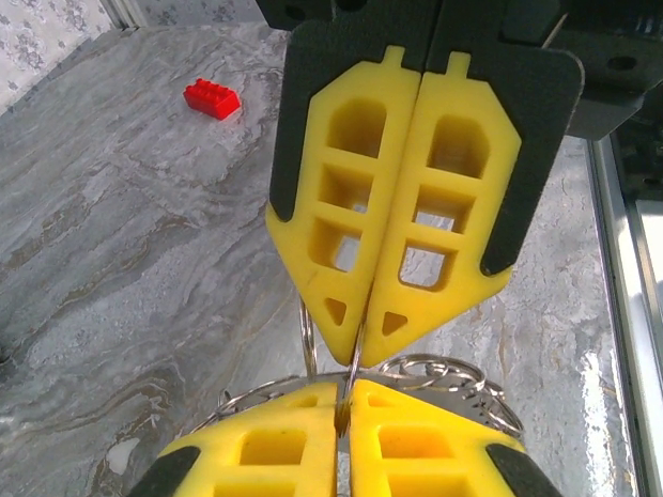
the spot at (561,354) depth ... 26cm
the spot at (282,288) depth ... 32cm
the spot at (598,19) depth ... 9cm
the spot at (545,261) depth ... 30cm
